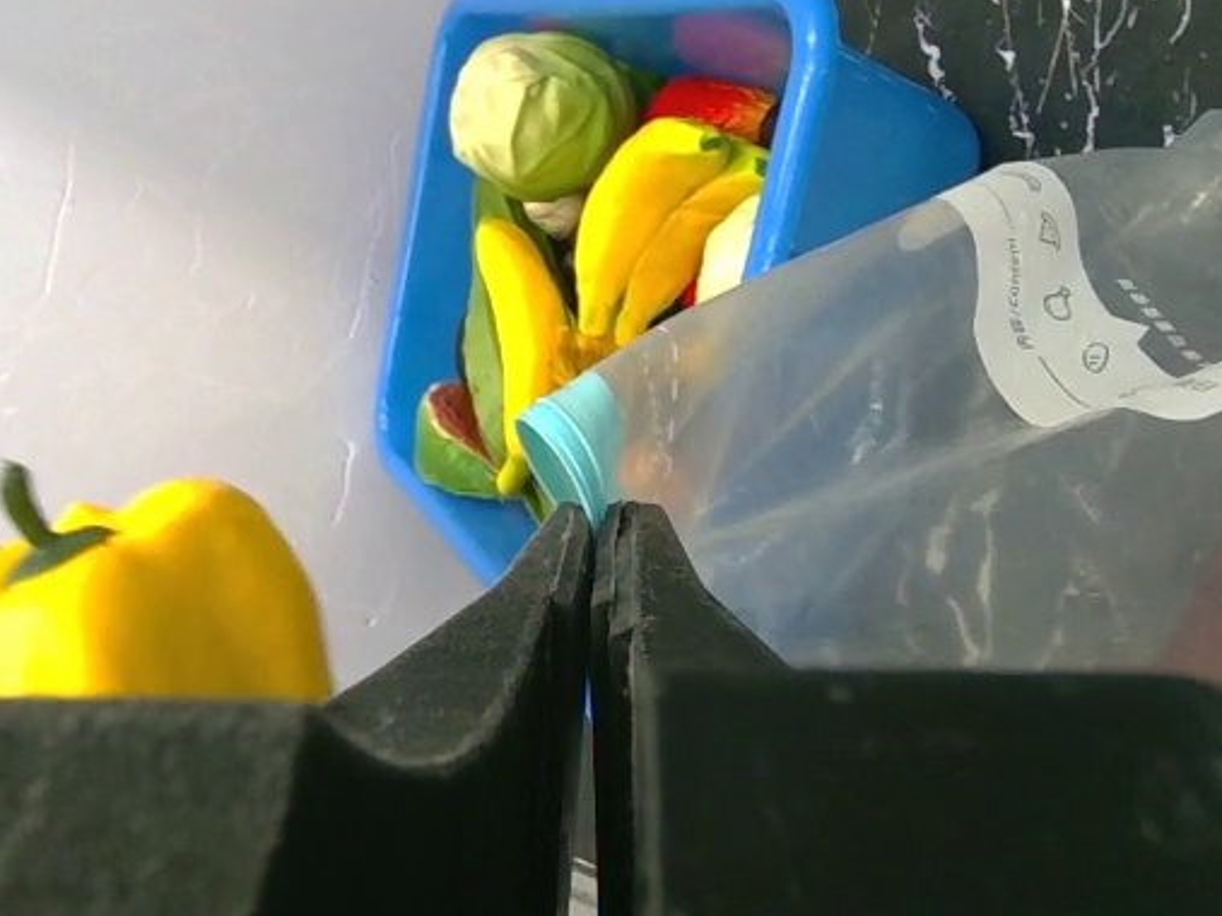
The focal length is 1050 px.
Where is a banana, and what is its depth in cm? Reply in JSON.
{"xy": [673, 155], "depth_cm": 45.6}
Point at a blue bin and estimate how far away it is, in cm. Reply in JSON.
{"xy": [736, 20], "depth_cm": 41.3}
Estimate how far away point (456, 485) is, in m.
0.610
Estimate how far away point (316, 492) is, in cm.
70.0
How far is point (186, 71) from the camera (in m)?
0.695
